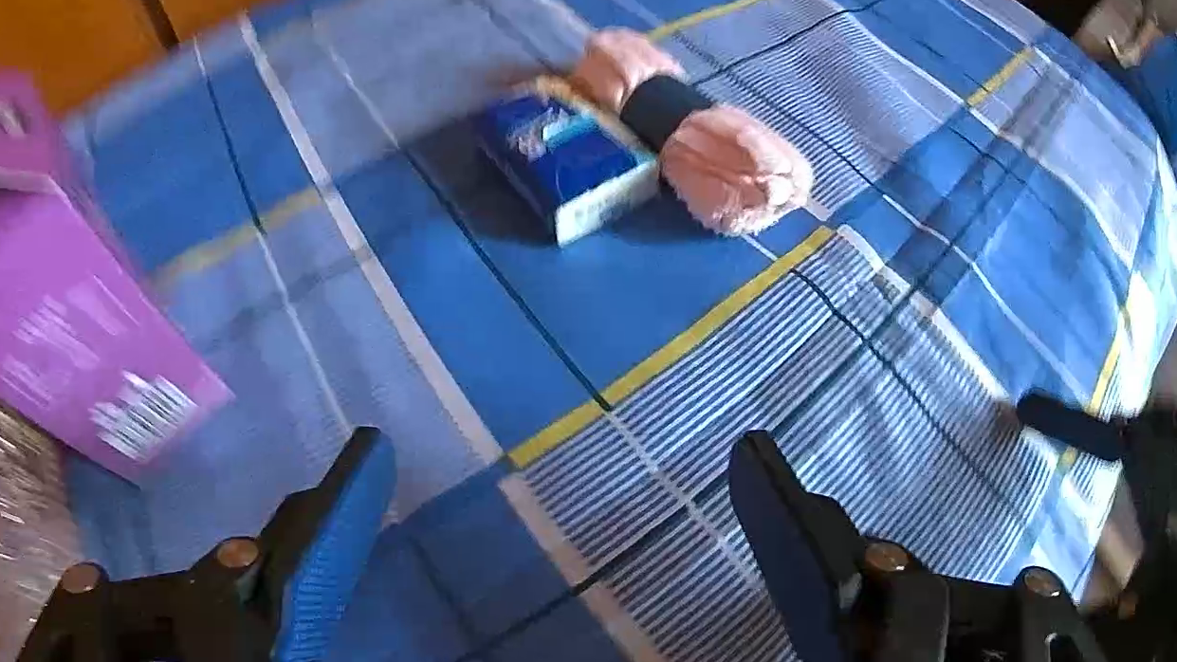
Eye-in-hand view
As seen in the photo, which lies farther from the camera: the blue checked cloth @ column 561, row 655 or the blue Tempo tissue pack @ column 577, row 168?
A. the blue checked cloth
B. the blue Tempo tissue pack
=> B. the blue Tempo tissue pack
